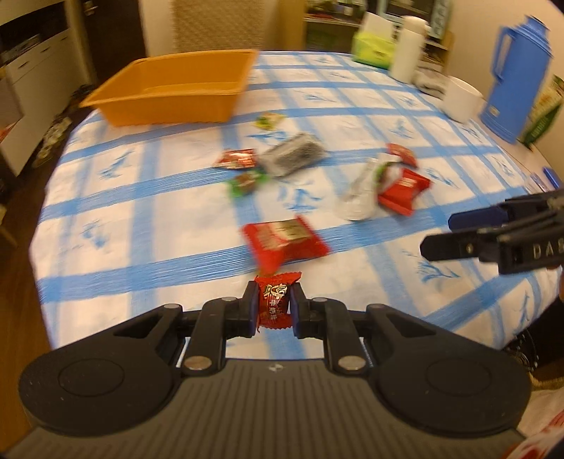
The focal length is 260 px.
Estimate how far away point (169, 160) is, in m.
0.314
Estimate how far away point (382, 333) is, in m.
0.073
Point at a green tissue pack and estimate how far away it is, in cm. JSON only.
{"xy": [373, 50], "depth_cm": 56.6}
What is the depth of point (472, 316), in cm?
19.9
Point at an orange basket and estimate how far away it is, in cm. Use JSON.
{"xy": [159, 99], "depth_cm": 31.5}
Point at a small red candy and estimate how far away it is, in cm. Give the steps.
Position in the image: (273, 289)
Edges: (277, 274), (280, 328)
Apparent size = √((280 − 277)² + (328 − 274)²) = 54 px
Actual size ≈ 3.1 cm
Depth = focal length × actual size ÷ apparent size = 260 × 3.1 ÷ 54 = 14.9 cm
